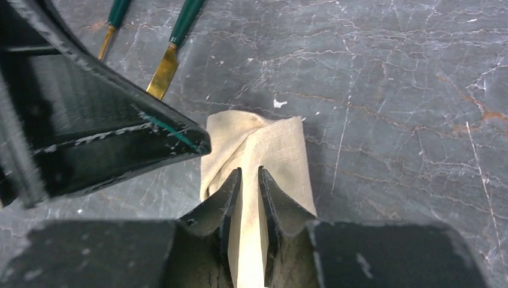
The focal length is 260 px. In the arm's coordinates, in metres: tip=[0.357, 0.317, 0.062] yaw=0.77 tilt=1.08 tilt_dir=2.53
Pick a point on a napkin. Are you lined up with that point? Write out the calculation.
Napkin: pixel (269, 141)
Going straight down, the gripper lands at: (256, 174)
Gap right in the image ≈ 0.010 m
Gap up in the image ≈ 0.020 m
Image right, in the arm's axes = (cos(yaw), sin(yaw)) = (cos(0.77), sin(0.77)) = (0.718, 0.696)
Image up, in the arm's axes = (-sin(yaw), cos(yaw)) = (-0.696, 0.718)
Move = gap right × image right + gap up × image up = 0.010 × (0.718, 0.696) + 0.020 × (-0.696, 0.718) = (-0.007, 0.021) m
Goal = tip + move = (0.357, 0.317) + (-0.007, 0.021) = (0.350, 0.338) m
Distance to move = √((-0.007)² + 0.021²) = 0.022 m
Lined up (within 0.02 m)? 0.022 ≥ 0.02, so no
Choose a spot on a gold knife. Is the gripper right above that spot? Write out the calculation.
Gold knife: pixel (171, 57)
Going straight down, the gripper lands at: (256, 174)
Gap right in the image ≈ -0.094 m
Gap up in the image ≈ 0.110 m
Image right, in the arm's axes = (cos(yaw), sin(yaw)) = (cos(0.77), sin(0.77)) = (0.718, 0.696)
Image up, in the arm's axes = (-sin(yaw), cos(yaw)) = (-0.696, 0.718)
Move = gap right × image right + gap up × image up = -0.094 × (0.718, 0.696) + 0.110 × (-0.696, 0.718) = (-0.144, 0.014) m
Goal = tip + move = (0.357, 0.317) + (-0.144, 0.014) = (0.213, 0.331) m
Distance to move = √((-0.144)² + 0.014²) = 0.145 m
Lined up (within 0.02 m)? 0.145 ≥ 0.02, so no
